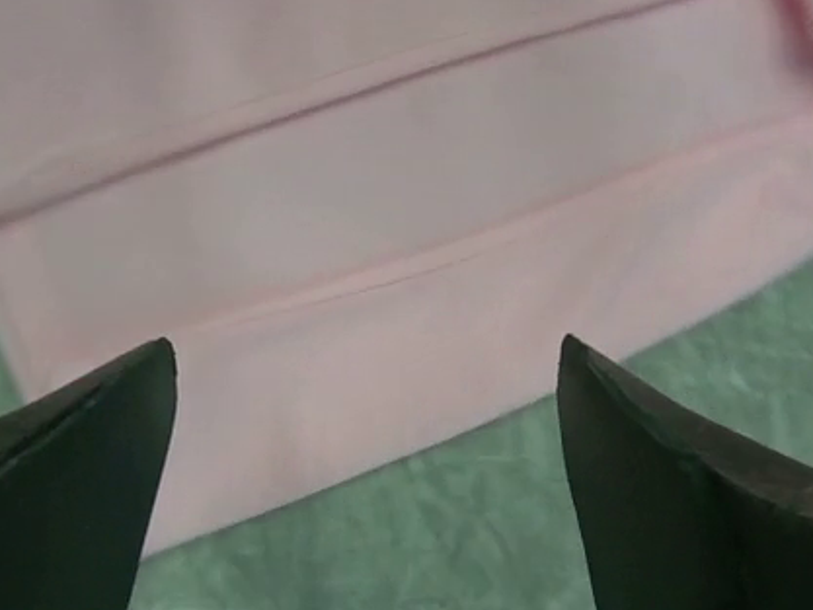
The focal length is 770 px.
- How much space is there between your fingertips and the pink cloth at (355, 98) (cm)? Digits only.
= 17.5
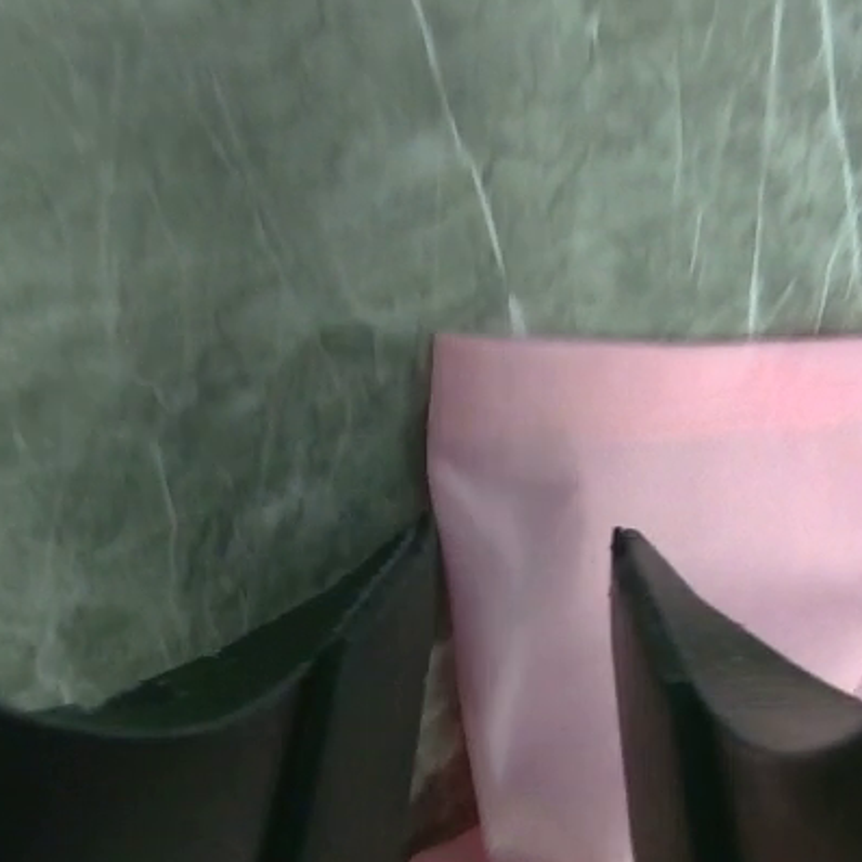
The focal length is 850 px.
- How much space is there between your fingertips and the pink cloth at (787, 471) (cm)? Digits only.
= 7.6
